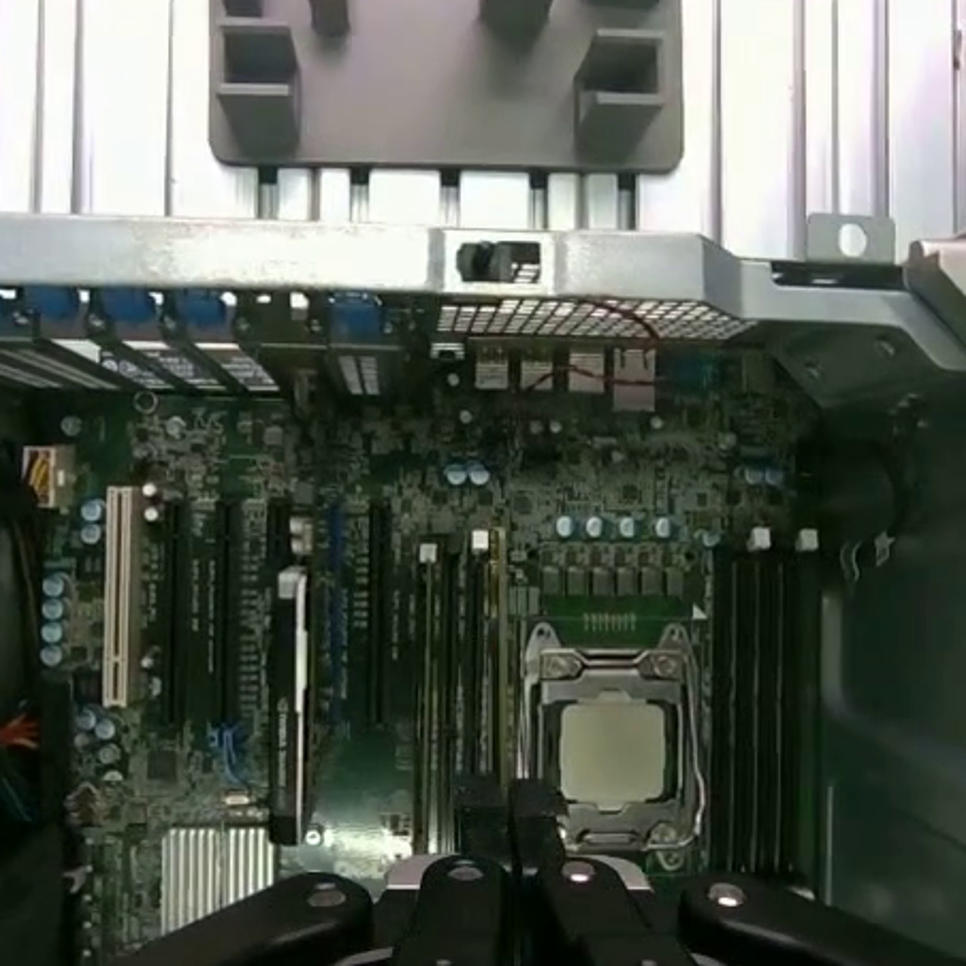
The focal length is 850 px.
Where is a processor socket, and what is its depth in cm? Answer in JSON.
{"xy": [615, 747], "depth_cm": 34.4}
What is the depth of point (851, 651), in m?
0.34
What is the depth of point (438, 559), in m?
0.34
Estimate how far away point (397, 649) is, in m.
0.35
